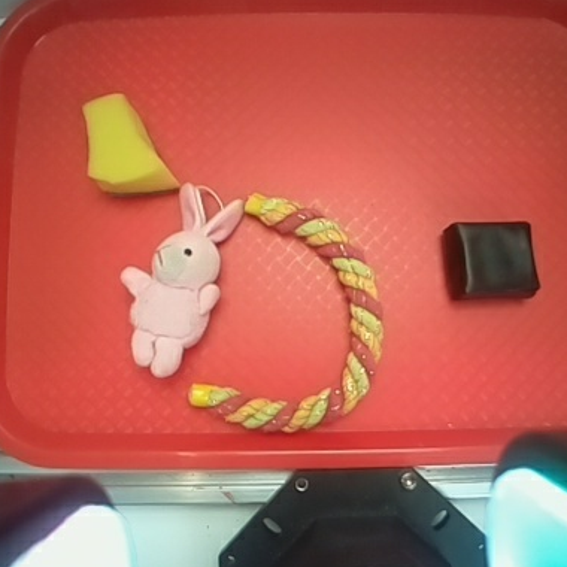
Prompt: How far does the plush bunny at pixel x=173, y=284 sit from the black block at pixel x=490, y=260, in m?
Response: about 0.173 m

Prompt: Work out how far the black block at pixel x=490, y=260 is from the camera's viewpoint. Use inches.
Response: about 10.7 in

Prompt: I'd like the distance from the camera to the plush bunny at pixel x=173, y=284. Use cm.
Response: about 25.9 cm

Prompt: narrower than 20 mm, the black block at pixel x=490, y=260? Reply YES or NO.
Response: NO

